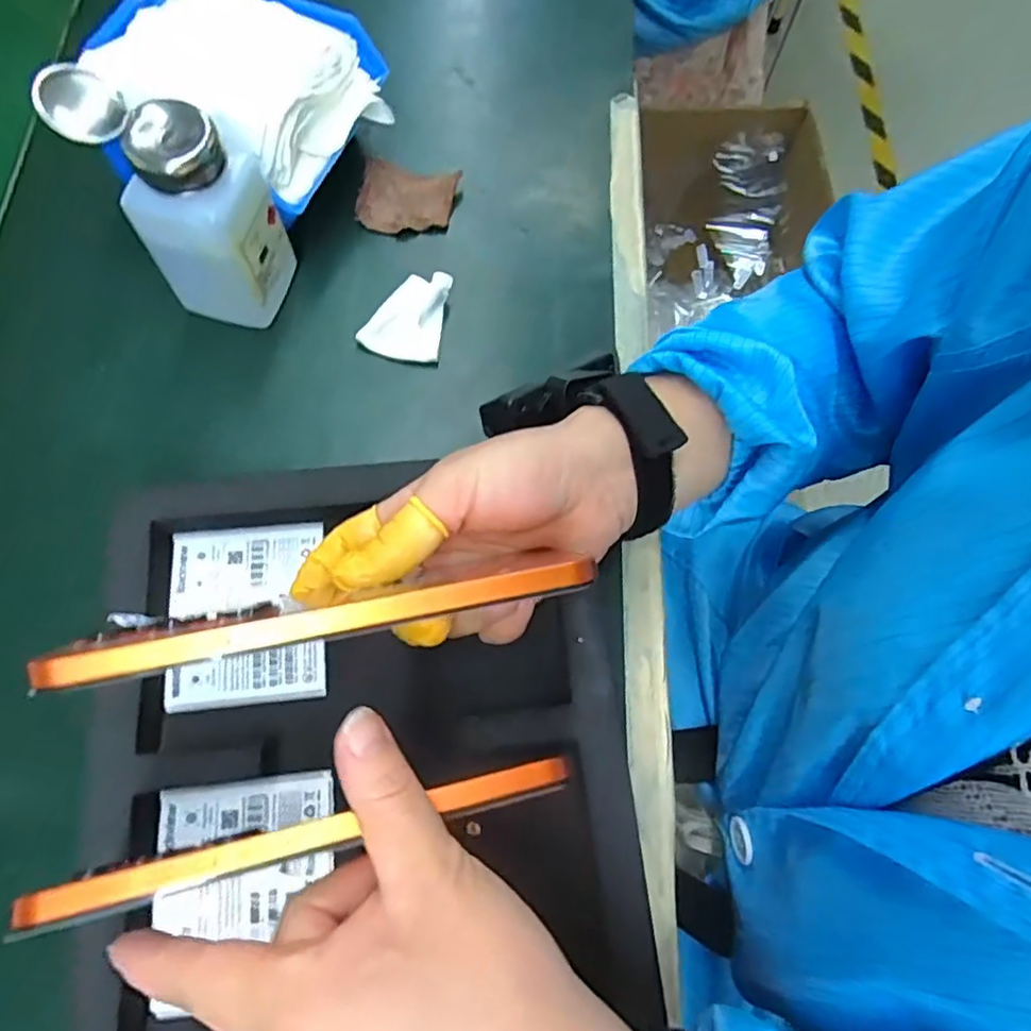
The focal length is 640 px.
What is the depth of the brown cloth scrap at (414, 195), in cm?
39.5
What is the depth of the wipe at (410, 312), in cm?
36.8
